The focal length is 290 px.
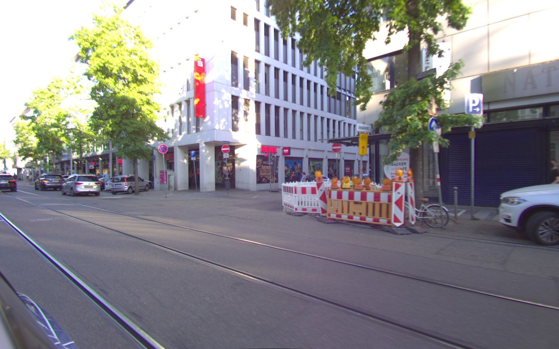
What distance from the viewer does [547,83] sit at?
9466mm

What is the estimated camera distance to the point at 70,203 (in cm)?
1603

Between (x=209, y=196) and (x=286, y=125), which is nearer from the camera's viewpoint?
(x=209, y=196)

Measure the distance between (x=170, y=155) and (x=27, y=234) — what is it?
2036 centimetres

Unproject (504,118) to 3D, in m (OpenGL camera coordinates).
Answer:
(7.33, 1.70, -9.27)

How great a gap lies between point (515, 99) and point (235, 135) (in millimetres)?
17349

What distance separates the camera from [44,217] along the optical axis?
10.3 meters

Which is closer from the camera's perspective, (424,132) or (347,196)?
(424,132)

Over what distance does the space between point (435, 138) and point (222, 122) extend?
17.2 meters

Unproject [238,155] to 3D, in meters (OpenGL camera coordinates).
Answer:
(-3.15, 1.50, -25.03)

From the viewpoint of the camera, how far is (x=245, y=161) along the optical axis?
963 inches

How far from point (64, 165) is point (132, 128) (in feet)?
141

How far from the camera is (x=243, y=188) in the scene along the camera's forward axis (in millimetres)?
24521

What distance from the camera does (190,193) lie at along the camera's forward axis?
22990 mm

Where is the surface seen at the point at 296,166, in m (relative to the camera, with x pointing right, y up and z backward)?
(2.16, 0.67, -29.32)

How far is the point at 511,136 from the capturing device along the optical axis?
10607 millimetres

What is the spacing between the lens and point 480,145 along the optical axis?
444 inches

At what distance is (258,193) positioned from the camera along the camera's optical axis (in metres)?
23.0

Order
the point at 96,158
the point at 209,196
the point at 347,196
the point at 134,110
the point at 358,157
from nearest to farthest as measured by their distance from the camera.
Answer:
the point at 347,196 < the point at 209,196 < the point at 134,110 < the point at 358,157 < the point at 96,158

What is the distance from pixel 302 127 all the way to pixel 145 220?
22.5 m

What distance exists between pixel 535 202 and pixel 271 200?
11.7 m

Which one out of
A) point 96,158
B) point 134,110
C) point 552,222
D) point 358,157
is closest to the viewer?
point 552,222

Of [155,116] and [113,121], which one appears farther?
[155,116]
